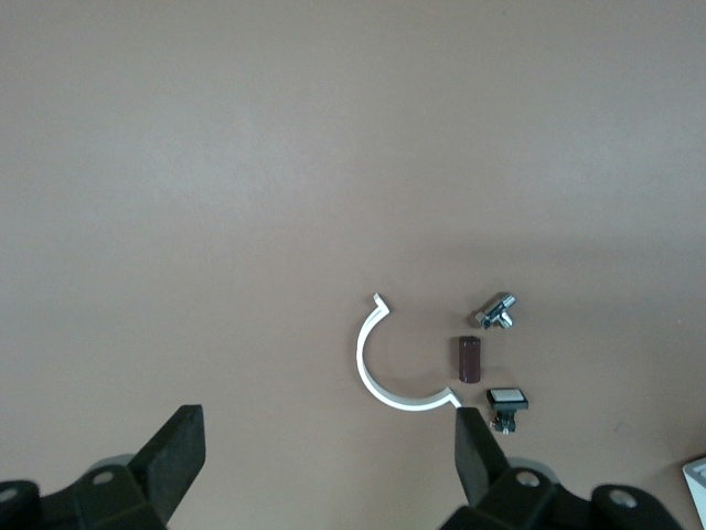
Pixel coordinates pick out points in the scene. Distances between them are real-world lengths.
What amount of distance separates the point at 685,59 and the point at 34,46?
2.800ft

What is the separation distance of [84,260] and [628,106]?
2.548ft

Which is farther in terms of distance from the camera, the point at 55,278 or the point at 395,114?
the point at 55,278

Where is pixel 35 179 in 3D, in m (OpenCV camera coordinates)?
(-0.446, -0.126, 0.589)

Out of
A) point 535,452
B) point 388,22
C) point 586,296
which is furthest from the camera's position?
point 535,452

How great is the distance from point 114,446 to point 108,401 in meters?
0.07

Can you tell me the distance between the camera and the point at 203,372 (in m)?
0.63

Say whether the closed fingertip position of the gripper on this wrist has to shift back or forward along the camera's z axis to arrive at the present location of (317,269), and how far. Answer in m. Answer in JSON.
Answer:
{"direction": "forward", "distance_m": 0.438}

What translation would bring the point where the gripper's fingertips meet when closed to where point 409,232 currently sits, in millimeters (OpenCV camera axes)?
(84, -114, 427)

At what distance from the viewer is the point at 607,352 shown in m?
0.61

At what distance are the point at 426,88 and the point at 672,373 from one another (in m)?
0.54

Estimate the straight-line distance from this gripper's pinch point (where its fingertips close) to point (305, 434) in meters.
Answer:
0.52

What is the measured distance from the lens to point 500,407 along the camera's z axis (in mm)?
599

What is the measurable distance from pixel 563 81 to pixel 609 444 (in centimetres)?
52.6

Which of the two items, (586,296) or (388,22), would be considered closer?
(388,22)

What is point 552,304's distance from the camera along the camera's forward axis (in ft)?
1.98

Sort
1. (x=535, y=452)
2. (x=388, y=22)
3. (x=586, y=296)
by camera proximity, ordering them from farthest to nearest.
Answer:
(x=535, y=452)
(x=586, y=296)
(x=388, y=22)

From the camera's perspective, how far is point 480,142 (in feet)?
1.87

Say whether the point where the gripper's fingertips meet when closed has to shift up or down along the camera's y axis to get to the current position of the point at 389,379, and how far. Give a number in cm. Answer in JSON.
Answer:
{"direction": "down", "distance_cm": 9.8}

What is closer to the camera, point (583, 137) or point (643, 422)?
point (583, 137)

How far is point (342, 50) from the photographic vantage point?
21.92 inches

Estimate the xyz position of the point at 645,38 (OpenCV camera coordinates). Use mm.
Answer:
(374, -299, 548)

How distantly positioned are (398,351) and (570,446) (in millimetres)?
300

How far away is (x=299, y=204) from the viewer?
1.930 feet

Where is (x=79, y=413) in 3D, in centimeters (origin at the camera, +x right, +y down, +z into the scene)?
(-42.0, 21.8, 64.3)

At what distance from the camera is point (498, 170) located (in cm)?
57.6

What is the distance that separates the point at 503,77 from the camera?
558mm
